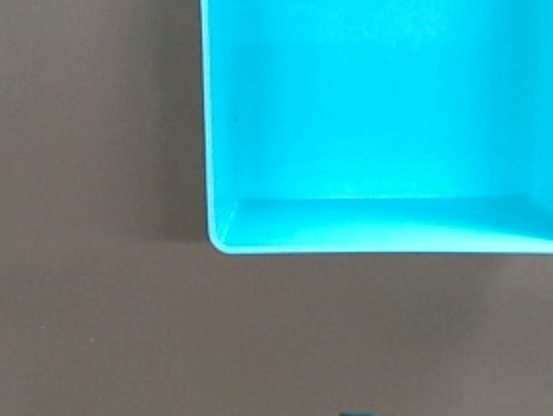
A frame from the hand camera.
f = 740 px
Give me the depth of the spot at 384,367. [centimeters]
61.0 centimeters
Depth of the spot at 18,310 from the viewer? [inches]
23.6 inches
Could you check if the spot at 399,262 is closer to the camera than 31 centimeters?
no
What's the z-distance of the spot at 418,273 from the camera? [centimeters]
58.9 centimeters
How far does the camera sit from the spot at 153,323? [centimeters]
60.2 centimeters
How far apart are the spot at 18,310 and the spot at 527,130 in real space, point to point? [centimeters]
42.1 centimeters
